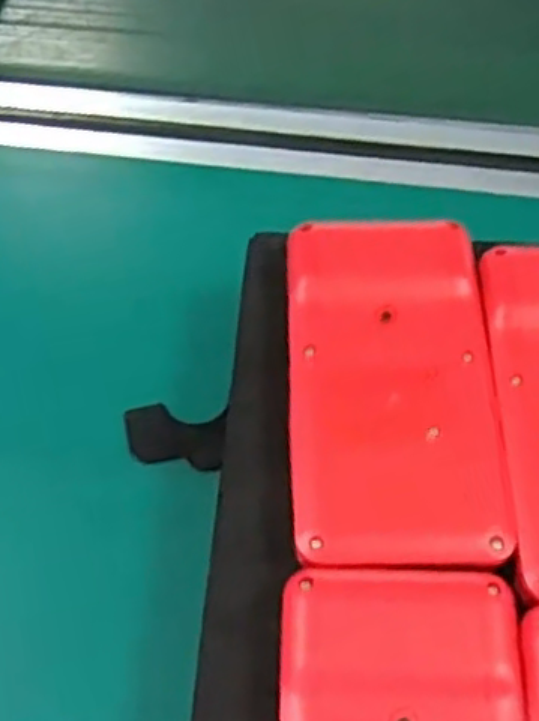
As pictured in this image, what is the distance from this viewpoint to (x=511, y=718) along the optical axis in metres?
0.22

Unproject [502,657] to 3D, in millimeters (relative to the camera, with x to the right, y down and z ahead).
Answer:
(60, 77, 231)

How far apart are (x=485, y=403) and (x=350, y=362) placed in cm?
4.3

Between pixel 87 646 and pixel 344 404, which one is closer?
pixel 344 404

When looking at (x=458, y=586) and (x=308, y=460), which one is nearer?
(x=458, y=586)

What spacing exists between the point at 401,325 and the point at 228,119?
185 mm

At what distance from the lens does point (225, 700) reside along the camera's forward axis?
0.24 meters

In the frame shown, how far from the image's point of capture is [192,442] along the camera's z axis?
324 mm

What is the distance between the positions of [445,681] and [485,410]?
0.265 ft

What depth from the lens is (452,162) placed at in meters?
0.40

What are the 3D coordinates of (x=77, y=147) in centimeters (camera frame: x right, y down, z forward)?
(-8.9, -9.9, 41.6)

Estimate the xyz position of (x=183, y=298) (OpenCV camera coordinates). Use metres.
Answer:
(-0.036, -0.026, 0.379)

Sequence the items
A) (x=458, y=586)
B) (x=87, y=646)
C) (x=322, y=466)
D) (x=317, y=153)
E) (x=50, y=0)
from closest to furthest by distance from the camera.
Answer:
(x=458, y=586) < (x=322, y=466) < (x=87, y=646) < (x=317, y=153) < (x=50, y=0)

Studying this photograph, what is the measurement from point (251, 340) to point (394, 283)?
0.05m

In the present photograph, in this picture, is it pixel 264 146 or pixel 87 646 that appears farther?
pixel 264 146

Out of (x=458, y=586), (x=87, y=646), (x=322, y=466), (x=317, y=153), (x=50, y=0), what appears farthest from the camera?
(x=50, y=0)

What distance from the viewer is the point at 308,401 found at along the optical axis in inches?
10.75

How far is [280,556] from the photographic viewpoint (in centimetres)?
26.1

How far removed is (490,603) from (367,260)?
0.382 feet

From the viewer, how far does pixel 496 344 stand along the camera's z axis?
11.04 inches

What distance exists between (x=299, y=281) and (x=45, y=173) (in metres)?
0.17

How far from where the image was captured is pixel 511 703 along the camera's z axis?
225 millimetres

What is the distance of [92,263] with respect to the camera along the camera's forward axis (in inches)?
15.60
